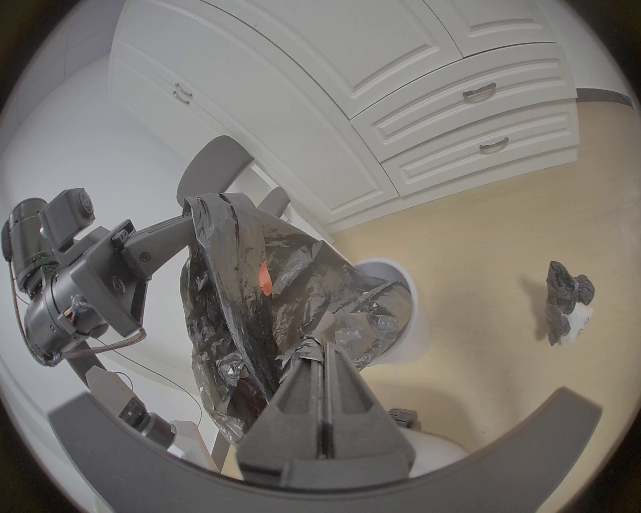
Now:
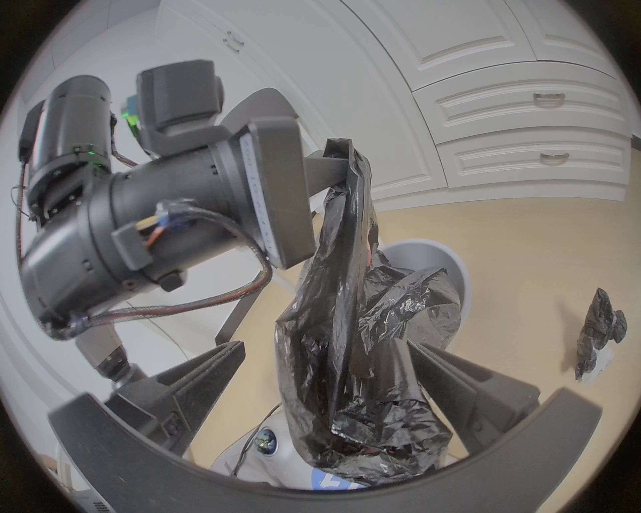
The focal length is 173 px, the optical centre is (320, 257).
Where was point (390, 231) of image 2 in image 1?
[355, 246]
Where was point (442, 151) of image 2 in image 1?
[387, 167]
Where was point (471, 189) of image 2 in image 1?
[421, 193]
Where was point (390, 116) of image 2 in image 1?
[334, 145]
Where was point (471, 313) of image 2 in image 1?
[439, 306]
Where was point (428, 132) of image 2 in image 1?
[371, 153]
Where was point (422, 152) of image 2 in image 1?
[369, 171]
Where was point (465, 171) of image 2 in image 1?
[411, 179]
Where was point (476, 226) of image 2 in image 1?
[430, 226]
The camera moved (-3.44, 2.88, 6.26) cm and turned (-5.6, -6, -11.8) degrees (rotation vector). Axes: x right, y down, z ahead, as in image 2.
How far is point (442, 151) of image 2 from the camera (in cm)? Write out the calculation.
Same point in image 1: (387, 167)
Lens distortion: too large to triangulate
Estimated depth: about 44.6 cm
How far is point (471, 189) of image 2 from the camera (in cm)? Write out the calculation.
Same point in image 1: (421, 193)
Lens distortion: too large to triangulate
Estimated depth: about 48.5 cm
